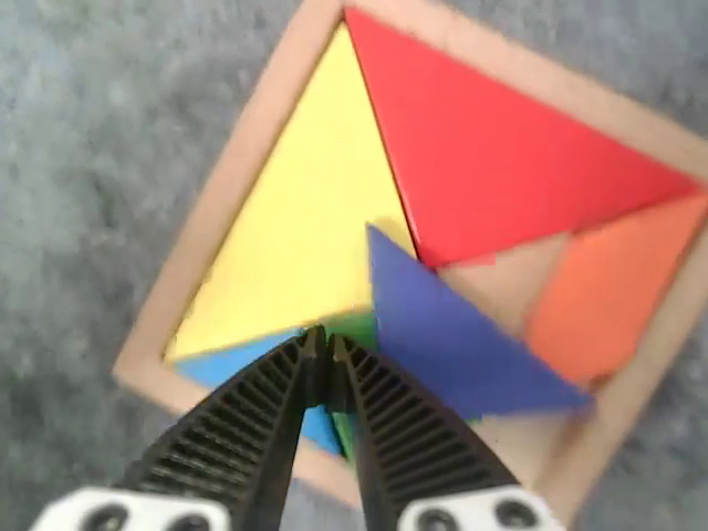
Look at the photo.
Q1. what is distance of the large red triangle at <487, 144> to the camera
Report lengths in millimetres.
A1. Looks like 121 millimetres.

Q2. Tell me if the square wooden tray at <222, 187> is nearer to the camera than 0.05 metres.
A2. No

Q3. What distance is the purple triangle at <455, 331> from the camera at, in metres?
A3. Maybe 0.119 metres.

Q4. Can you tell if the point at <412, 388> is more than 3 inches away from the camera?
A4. Yes

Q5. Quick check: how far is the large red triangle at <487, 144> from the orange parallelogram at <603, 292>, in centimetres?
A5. Close to 4.5 centimetres.

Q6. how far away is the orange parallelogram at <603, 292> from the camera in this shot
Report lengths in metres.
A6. I'd say 0.121 metres.

